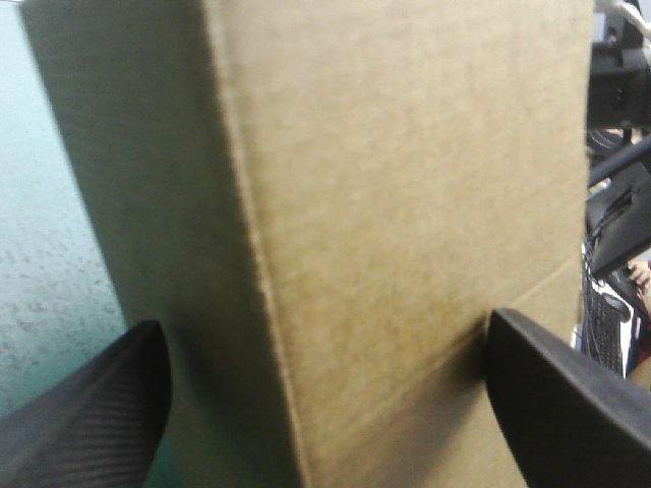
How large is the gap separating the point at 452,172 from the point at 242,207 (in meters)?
0.05

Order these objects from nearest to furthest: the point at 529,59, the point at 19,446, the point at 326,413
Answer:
1. the point at 19,446
2. the point at 326,413
3. the point at 529,59

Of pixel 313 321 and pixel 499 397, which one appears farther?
pixel 499 397

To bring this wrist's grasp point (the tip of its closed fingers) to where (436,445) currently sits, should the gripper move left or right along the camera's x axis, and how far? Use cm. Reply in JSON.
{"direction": "right", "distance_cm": 2.5}

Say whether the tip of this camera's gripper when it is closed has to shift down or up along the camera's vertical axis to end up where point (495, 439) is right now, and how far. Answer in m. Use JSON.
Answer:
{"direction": "down", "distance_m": 0.029}

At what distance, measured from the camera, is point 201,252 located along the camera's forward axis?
0.297ft

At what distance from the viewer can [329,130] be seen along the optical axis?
81 mm

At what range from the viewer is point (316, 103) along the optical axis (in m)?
0.08

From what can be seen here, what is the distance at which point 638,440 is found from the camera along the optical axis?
66 millimetres

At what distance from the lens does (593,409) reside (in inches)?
3.03

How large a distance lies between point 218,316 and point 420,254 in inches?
1.63

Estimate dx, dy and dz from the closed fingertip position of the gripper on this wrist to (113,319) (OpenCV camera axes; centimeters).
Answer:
(-16.4, 4.7, 27.5)

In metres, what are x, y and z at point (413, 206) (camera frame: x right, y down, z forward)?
(0.018, -0.002, 0.097)

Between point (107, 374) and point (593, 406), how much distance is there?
8.0 centimetres

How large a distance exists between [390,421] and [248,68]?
0.08m

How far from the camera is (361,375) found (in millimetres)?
96

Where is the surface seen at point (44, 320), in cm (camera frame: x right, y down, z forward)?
(-19.8, 7.3, 36.3)

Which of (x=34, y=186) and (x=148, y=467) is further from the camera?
(x=34, y=186)

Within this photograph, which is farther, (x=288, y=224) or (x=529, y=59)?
(x=529, y=59)

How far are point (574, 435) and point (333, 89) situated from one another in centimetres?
6.8

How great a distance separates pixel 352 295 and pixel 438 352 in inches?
1.30

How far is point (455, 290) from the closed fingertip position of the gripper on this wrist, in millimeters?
33

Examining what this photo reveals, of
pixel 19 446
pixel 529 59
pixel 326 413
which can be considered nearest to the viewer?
pixel 19 446

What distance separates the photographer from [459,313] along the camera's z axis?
11.4 cm

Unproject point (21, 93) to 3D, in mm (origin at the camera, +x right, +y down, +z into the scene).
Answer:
(-273, -115, 463)

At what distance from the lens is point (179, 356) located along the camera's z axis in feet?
0.41

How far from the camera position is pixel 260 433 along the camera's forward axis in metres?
0.10
